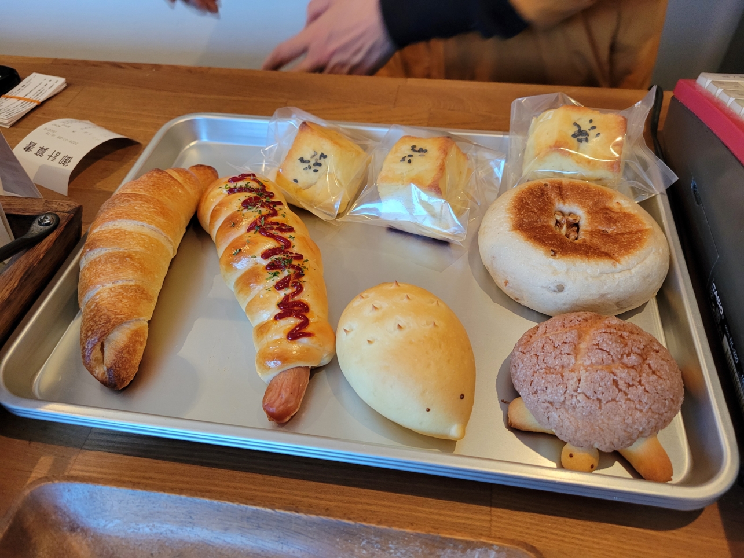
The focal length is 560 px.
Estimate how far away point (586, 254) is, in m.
0.268
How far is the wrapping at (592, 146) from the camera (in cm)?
32.2
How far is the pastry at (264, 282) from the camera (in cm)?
27.9
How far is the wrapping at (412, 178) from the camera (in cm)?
32.1
